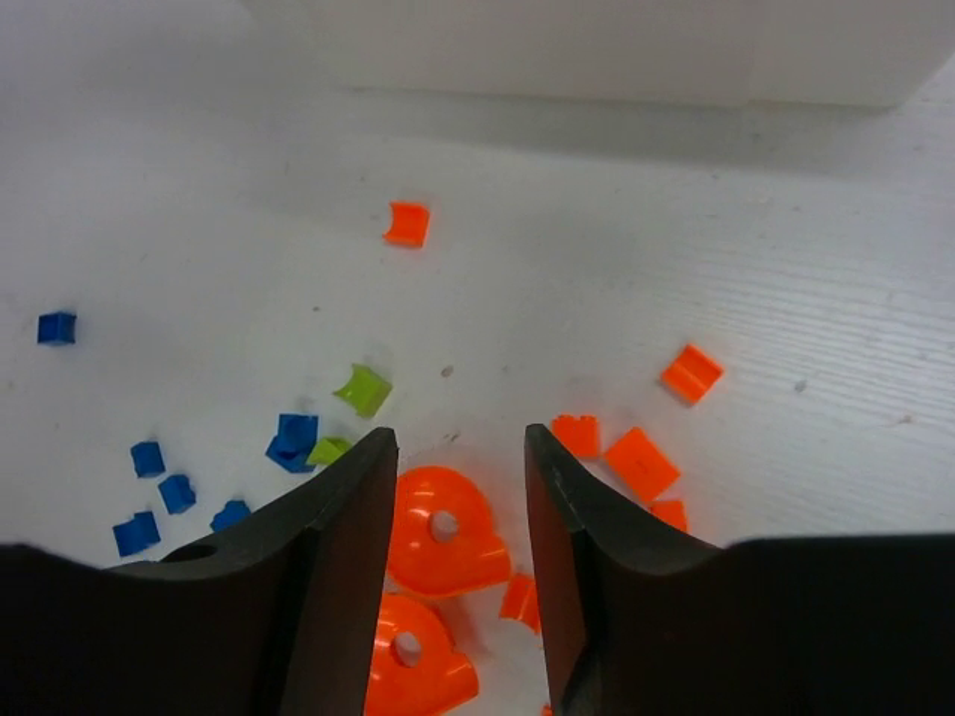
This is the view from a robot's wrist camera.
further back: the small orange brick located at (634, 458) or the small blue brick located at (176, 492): the small blue brick
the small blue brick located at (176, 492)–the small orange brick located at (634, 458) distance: 8 inches
